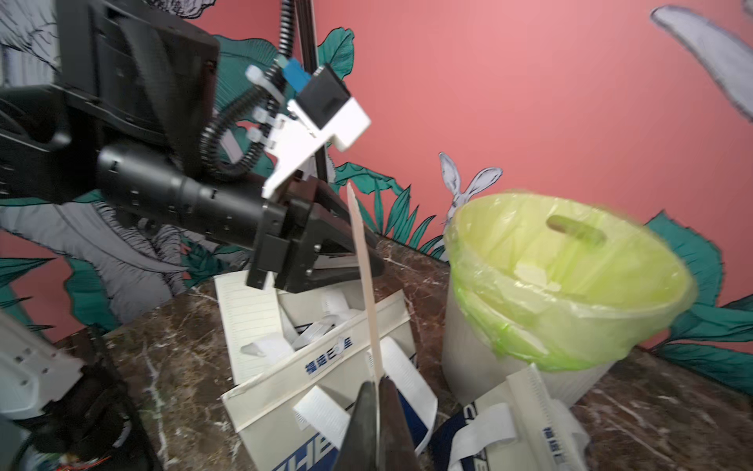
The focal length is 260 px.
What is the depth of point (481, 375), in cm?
39.3
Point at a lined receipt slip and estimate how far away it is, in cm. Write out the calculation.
Position in the image: (249, 306)
Opposite edges: (224, 330), (281, 319)
Size in pixels = sqrt((281 - 224)^2 + (330 - 319)^2) = 58 px
Actual size: about 8.0 cm
Distance = focal length * actual size / size in pixels = 260 * 8.0 / 58 = 35.9 cm
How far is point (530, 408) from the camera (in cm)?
21.5
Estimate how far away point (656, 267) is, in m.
0.335
